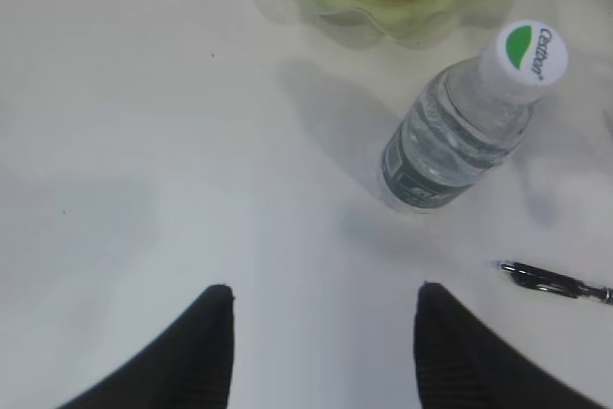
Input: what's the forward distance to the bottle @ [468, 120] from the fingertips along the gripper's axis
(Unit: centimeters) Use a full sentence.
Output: For the fingertips to be even with the bottle @ [468, 120], the arm must advance 13.2 centimeters.
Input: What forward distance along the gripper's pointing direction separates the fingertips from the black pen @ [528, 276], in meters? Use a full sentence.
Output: Along the tool axis, the black pen @ [528, 276] sits beyond the tool tip by 0.206 meters.
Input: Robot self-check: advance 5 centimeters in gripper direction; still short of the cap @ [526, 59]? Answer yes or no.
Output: Yes
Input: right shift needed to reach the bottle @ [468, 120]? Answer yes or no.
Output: Yes
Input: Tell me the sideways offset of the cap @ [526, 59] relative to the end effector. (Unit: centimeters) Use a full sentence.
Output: Taken left-right from the claw, the cap @ [526, 59] is located 8.2 centimeters right.
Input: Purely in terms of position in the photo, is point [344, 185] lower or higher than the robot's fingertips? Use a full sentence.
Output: Point [344, 185] is higher in the photo.
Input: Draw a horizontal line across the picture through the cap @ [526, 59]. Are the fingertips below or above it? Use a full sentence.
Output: The fingertips appear below the cap @ [526, 59] in the picture.
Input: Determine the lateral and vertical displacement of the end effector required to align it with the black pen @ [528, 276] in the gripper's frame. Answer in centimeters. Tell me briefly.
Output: Move 14.7 centimeters right and 11.0 centimeters down.
